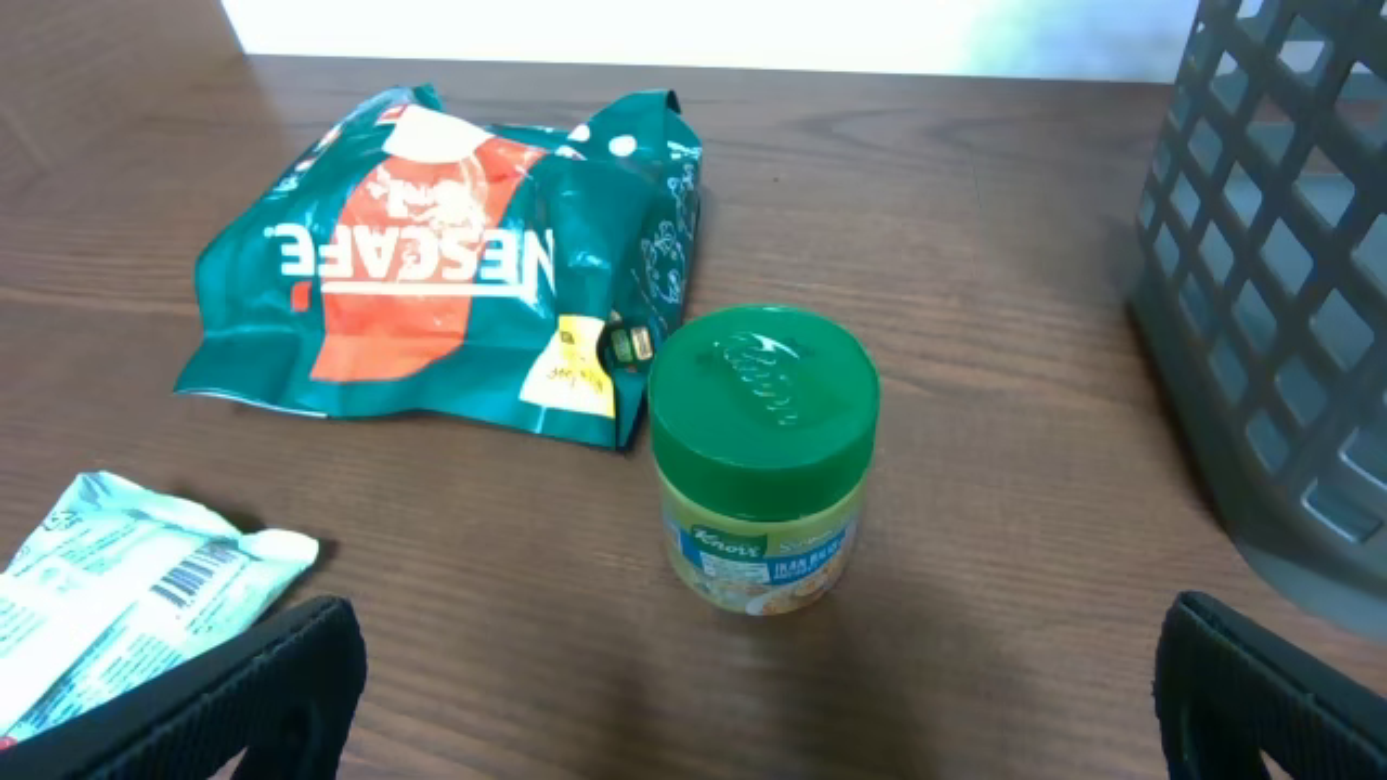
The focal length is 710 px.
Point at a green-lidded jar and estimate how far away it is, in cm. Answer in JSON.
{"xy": [763, 460], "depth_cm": 18.1}
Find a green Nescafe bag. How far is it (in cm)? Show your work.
Pixel: (445, 258)
Edge pixels: (229, 225), (685, 277)
Size in the image = √((685 - 229)² + (277 - 225)²) = 459 px
True size ≈ 19.8 cm
Distance from the camera = focal length × true size / size in the image = 710 × 19.8 / 459 = 30.6 cm
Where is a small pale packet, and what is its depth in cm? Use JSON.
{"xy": [118, 586], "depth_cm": 21.3}
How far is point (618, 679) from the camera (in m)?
0.224
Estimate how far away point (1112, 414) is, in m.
0.295
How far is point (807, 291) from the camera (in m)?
0.361
